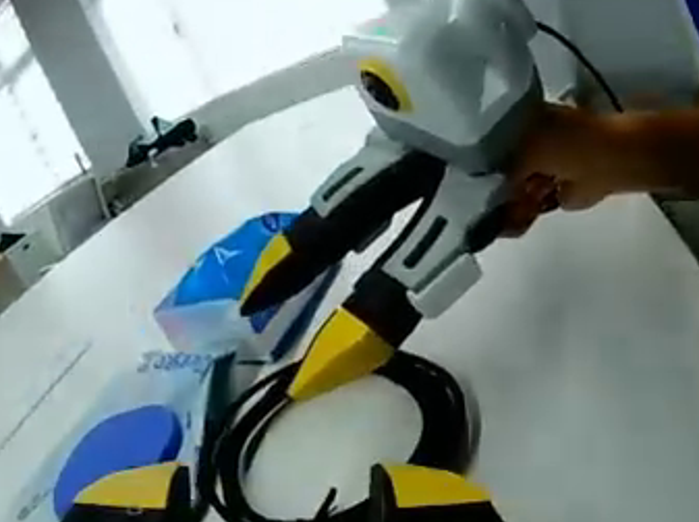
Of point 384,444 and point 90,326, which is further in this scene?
point 90,326

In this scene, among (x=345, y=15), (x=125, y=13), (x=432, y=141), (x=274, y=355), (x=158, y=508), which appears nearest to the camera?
(x=158, y=508)

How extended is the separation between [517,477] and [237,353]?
20.7 cm

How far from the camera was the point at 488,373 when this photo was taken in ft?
0.712

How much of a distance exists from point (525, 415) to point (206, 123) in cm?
278.7

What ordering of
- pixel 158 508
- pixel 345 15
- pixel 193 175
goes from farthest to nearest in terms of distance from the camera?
pixel 345 15, pixel 193 175, pixel 158 508

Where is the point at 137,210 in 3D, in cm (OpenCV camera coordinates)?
(-58.2, -14.3, 111.2)

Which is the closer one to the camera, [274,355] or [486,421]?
[486,421]

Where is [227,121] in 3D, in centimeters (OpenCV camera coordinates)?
(-74.7, -87.9, 257.0)

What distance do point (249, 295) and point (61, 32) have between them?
11.420 ft

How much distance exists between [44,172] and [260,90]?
2288 mm

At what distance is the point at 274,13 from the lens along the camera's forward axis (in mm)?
2200

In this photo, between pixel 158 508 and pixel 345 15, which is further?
pixel 345 15

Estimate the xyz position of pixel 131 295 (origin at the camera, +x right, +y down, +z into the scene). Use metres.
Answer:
(-0.284, 0.045, 0.525)

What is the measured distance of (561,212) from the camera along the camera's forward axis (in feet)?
1.043

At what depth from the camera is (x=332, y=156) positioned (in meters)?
0.720

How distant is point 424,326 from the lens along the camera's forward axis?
271 mm

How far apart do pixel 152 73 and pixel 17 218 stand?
90.89 inches

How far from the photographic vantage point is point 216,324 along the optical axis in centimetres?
30.1

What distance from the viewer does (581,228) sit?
11.35 inches

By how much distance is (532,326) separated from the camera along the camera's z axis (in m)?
0.233

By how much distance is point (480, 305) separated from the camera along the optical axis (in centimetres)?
26.7

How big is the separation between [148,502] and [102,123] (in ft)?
11.132
